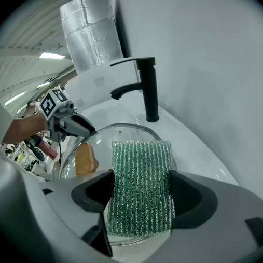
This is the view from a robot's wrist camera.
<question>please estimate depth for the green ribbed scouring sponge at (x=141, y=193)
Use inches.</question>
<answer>2.9 inches</answer>
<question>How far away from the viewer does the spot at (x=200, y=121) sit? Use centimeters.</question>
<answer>14.4 centimeters</answer>
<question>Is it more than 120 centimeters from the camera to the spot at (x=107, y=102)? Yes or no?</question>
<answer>no</answer>
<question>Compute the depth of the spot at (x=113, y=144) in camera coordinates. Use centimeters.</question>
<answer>10.2 centimeters</answer>
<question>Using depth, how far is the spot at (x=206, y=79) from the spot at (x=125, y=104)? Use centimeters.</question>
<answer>36.4 centimeters</answer>
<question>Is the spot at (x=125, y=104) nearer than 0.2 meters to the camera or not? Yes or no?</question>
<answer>no</answer>
